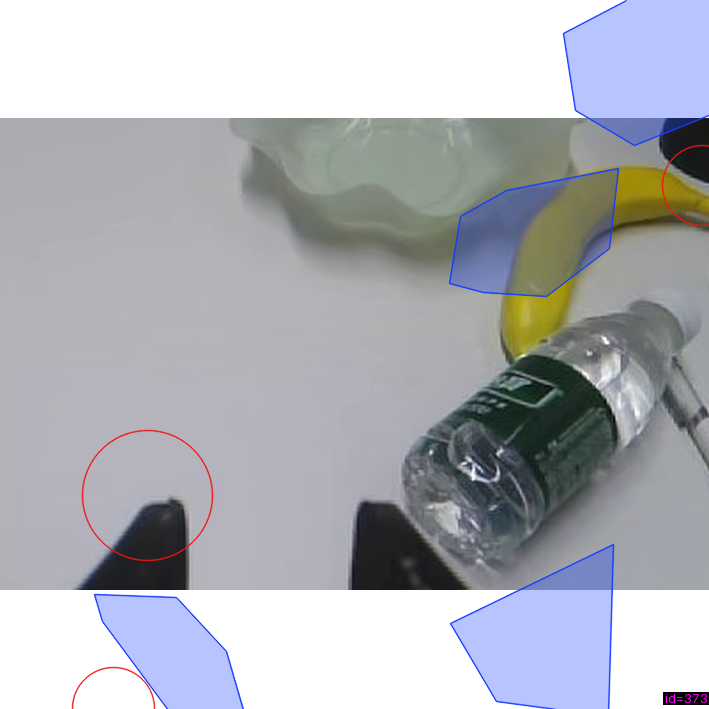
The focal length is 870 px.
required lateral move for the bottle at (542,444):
Right.
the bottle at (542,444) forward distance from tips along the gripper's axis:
20.7 cm.
